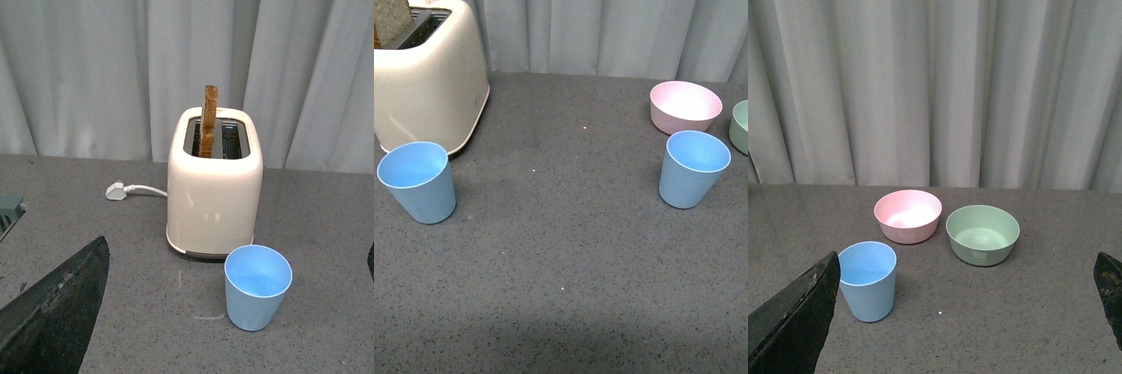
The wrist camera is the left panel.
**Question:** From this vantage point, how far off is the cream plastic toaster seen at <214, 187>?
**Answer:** approx. 15.4 inches

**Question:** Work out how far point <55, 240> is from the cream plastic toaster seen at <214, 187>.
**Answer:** approx. 11.1 inches

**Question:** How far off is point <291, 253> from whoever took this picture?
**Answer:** approx. 19.0 inches

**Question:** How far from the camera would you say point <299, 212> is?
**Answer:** approx. 22.7 inches

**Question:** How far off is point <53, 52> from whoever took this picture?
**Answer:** approx. 24.4 inches

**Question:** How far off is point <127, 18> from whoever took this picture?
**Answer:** approx. 22.5 inches

